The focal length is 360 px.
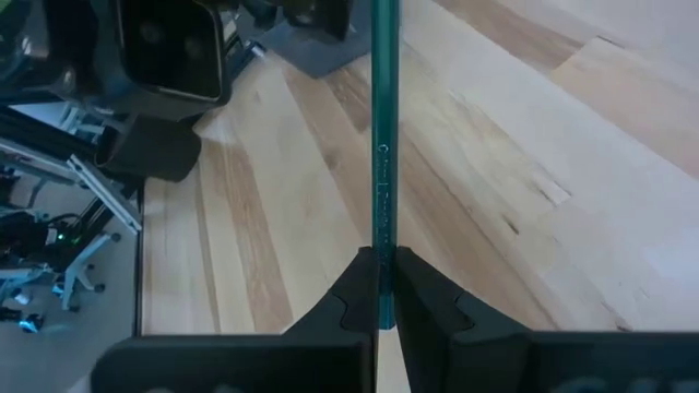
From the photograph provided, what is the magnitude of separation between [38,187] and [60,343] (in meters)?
1.815

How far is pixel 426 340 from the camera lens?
0.226ft

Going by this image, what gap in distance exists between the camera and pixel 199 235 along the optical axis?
43.9cm

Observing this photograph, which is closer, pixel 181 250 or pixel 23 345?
pixel 181 250

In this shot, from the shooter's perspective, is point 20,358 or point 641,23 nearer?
point 641,23

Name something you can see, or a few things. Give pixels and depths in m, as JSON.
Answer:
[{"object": "green pencil", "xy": [384, 143], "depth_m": 0.096}]

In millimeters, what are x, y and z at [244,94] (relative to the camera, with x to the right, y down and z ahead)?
(-153, -149, 509)

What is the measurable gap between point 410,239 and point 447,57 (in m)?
0.163

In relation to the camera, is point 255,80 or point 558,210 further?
point 255,80

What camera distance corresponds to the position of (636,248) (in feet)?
0.587

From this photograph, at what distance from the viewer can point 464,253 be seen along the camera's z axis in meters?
0.232

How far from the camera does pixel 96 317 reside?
94.05 inches

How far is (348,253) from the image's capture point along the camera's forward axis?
0.289 metres

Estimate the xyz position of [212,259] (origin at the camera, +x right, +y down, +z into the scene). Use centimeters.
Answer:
(-15.7, 7.0, 40.2)

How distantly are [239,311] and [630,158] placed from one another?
1.081 ft

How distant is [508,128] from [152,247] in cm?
48.5

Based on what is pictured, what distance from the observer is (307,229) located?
0.328 meters

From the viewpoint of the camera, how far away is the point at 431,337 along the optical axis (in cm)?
6.6
